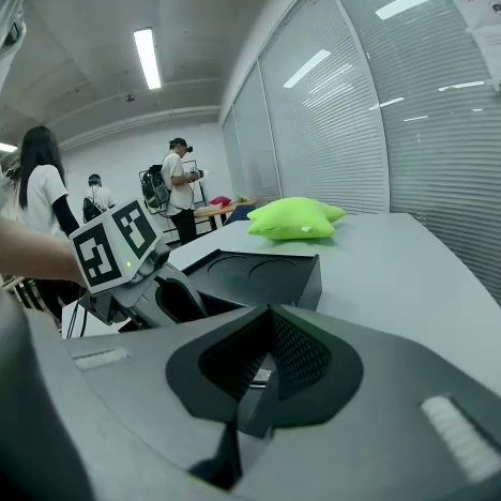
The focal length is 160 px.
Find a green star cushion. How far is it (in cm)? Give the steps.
Location: (292, 216)
Opposite edges: (295, 197), (296, 238)
Apparent size = √((296 - 295)² + (238 - 197)²) = 41 px
True size ≈ 14.2 cm
Depth = focal length · true size / apparent size = 160 · 14.2 / 41 = 55.4 cm
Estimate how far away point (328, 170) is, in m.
1.005
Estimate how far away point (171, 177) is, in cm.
149.9
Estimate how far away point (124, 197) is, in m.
2.459
